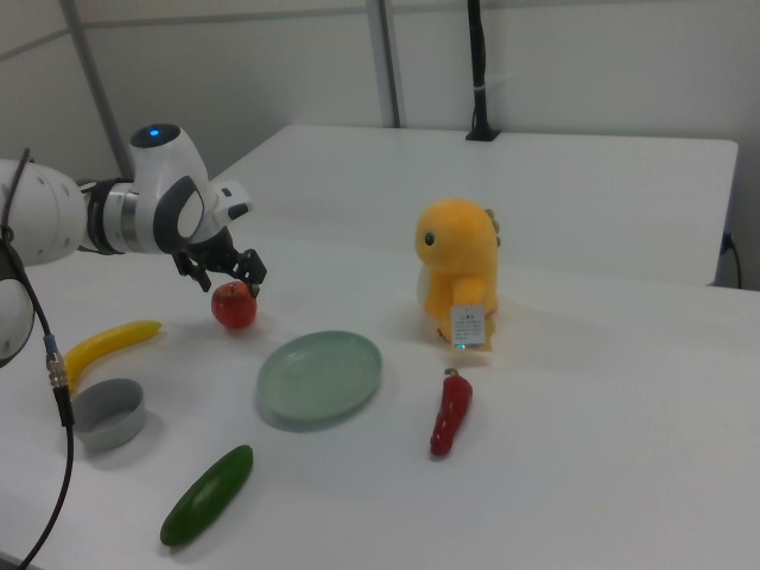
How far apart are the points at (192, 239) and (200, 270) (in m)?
0.117
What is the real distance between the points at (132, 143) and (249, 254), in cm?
26.3
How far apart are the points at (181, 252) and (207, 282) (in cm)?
8.7
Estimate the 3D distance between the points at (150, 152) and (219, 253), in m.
0.220
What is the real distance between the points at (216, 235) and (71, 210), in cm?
37.4
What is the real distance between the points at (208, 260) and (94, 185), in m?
0.215
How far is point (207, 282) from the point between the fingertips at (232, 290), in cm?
4.6
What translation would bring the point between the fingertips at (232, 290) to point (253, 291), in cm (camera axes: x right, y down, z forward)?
4.2, 0.2, -3.0
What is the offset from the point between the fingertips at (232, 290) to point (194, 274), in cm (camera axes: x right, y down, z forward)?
-5.8, -2.6, -3.2
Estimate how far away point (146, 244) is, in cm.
96.0
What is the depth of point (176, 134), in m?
0.983
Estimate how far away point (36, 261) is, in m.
0.741
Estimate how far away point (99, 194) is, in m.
0.969
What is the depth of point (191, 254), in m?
1.132
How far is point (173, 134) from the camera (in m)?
0.981
